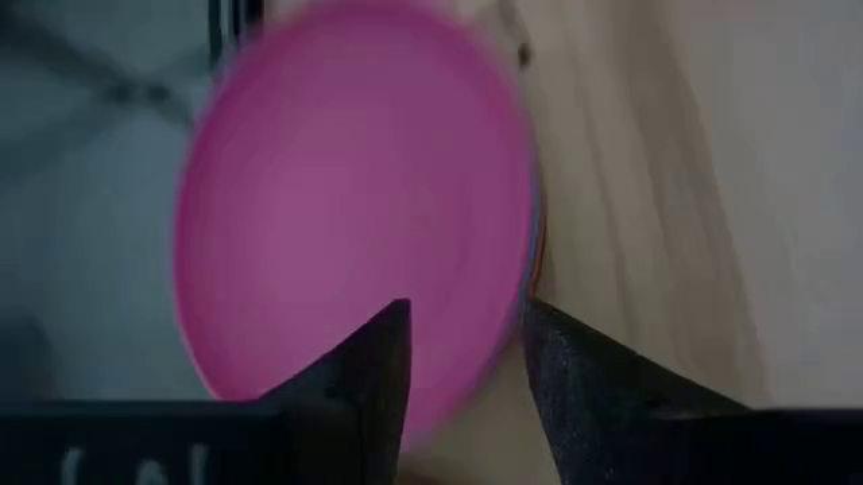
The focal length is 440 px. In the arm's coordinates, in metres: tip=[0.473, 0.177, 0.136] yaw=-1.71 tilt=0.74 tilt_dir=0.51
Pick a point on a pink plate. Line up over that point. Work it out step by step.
Pink plate: pixel (353, 209)
Spot straight below the gripper: (577, 333)
Gap right in the image ≈ -0.078 m
Gap up in the image ≈ 0.055 m
Image right, in the arm's axes = (cos(yaw), sin(yaw)) = (cos(-1.71), sin(-1.71)) = (-0.139, -0.990)
Image up, in the arm's axes = (-sin(yaw), cos(yaw)) = (0.990, -0.139)
Move = gap right × image right + gap up × image up = -0.078 × (-0.139, -0.990) + 0.055 × (0.990, -0.139) = (0.065, 0.070) m
Target = tip + move = (0.473, 0.177) + (0.065, 0.070) = (0.538, 0.247) m
Distance to move = √(0.065² + 0.070²) = 0.096 m
Lined up to begin with (within 0.02 m)? 0.096 ≥ 0.02, so no
